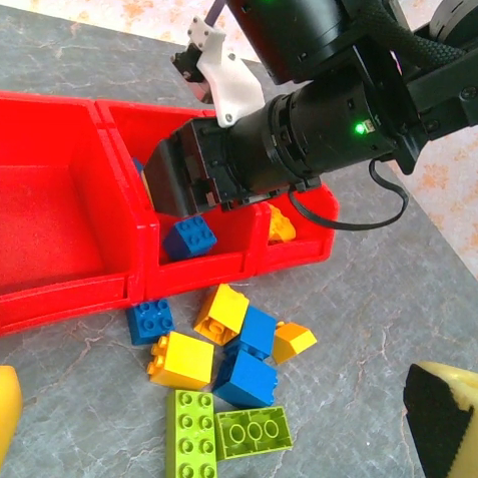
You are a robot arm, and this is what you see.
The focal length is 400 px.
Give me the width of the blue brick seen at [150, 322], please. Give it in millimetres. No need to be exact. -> 36 mm
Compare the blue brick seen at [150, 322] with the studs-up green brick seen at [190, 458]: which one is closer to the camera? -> the studs-up green brick
